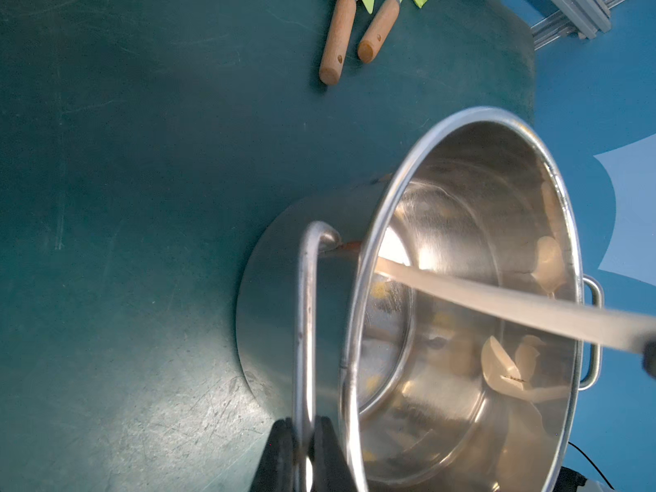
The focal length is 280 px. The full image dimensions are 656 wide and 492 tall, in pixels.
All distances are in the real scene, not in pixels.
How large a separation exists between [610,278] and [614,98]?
1.053ft

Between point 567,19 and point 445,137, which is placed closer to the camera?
point 445,137

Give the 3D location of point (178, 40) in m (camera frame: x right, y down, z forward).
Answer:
(-0.120, -0.154, 0.216)

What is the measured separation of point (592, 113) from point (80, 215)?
2.761ft

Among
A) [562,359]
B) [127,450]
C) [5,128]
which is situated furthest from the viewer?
[562,359]

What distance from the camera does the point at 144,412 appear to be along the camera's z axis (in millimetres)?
202

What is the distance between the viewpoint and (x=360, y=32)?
0.33m

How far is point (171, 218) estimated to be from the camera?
213mm

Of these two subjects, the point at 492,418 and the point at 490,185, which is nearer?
the point at 490,185

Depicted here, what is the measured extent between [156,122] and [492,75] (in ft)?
1.78

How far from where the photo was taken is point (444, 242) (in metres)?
0.26

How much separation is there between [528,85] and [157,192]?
0.70 m

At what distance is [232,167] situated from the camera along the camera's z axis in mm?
240

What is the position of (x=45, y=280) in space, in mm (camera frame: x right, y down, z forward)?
(-188, 21, 169)

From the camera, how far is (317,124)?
292 millimetres

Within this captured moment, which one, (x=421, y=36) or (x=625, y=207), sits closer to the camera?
(x=421, y=36)

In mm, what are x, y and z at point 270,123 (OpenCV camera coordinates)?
(-56, -109, 261)

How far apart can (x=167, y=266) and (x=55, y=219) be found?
7.4cm

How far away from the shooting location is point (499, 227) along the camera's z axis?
231mm

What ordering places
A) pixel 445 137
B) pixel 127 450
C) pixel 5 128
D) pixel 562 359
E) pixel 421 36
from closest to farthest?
pixel 445 137
pixel 5 128
pixel 127 450
pixel 562 359
pixel 421 36

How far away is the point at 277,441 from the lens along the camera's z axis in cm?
7.2

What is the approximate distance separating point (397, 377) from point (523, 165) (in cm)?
21.2

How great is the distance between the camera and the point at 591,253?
1.926 ft
